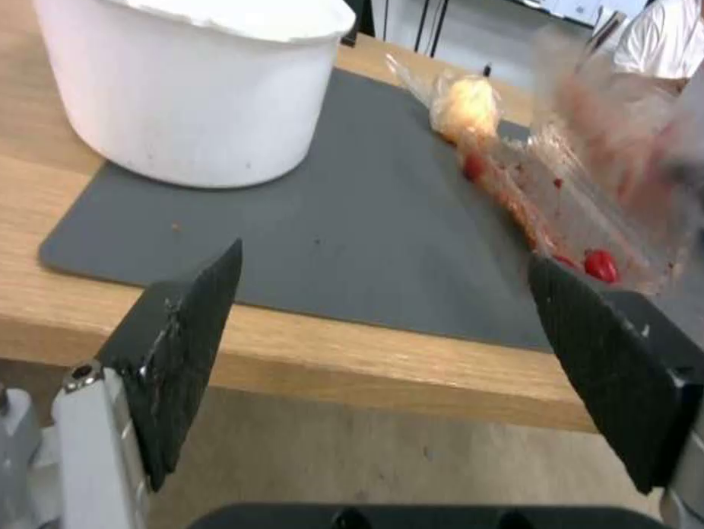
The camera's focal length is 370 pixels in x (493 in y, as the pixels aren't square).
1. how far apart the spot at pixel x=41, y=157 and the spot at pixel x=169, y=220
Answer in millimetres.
Just about 96 millimetres.
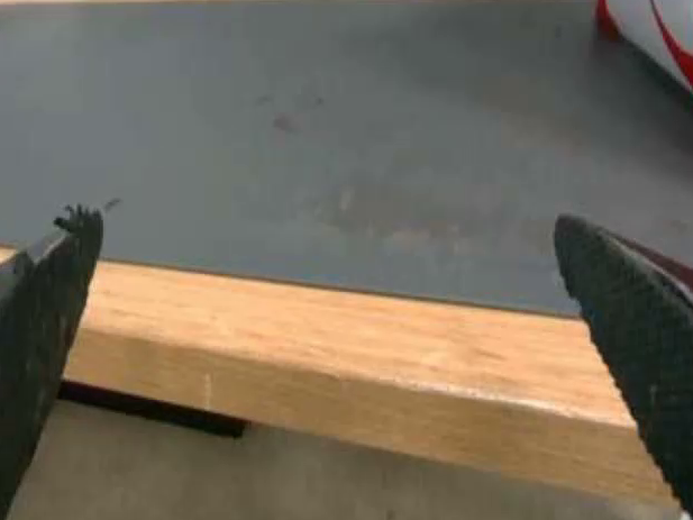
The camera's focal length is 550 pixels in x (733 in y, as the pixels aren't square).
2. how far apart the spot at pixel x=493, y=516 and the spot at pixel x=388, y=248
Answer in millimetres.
Just about 944 millimetres.
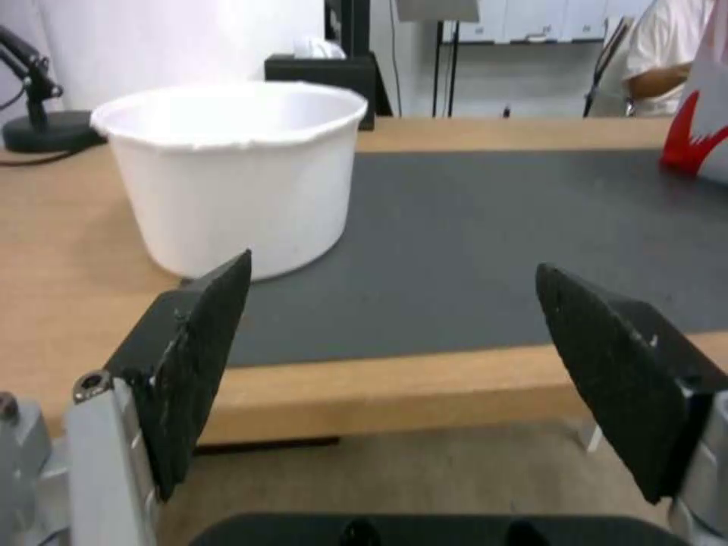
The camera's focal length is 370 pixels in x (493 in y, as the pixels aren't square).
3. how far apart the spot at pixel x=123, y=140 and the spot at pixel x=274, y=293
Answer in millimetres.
Just about 136 millimetres.
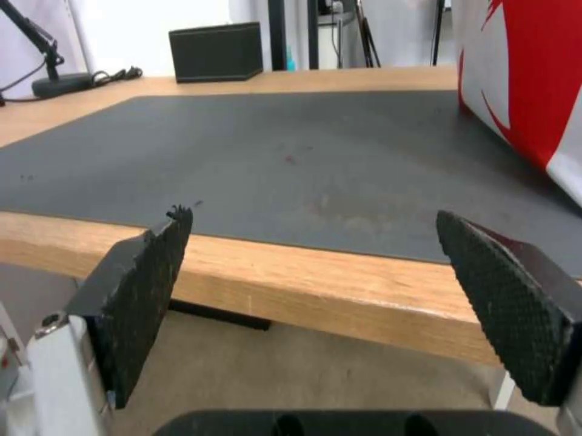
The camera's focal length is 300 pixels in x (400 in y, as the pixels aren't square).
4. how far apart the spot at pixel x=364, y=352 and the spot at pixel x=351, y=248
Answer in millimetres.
Just about 973 millimetres.
